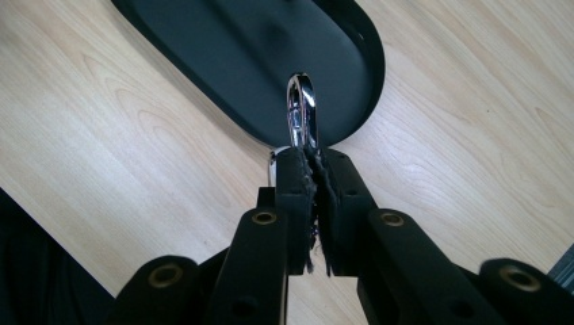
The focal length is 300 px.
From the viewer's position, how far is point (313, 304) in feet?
0.920

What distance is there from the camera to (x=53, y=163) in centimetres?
27.4

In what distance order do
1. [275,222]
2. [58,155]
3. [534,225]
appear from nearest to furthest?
[275,222], [58,155], [534,225]

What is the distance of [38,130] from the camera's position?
275 mm

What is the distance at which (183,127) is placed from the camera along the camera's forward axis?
28.1 centimetres

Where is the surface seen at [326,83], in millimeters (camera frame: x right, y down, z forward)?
(40, -77, 289)

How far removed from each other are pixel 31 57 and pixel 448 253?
445 millimetres

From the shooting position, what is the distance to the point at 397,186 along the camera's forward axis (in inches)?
11.42

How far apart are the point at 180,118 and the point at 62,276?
206mm

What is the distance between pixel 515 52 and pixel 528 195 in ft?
0.490

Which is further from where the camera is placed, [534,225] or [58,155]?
[534,225]

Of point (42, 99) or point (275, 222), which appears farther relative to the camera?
point (42, 99)

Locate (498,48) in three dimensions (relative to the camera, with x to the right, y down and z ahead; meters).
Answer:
(0.221, -0.119, 0.304)

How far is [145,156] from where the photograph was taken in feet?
0.913

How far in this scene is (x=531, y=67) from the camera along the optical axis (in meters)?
0.305

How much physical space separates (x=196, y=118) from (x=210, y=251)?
0.127 meters

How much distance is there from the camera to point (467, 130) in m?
0.297

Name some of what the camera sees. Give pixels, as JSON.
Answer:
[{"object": "shiny metal ring", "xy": [302, 113]}]
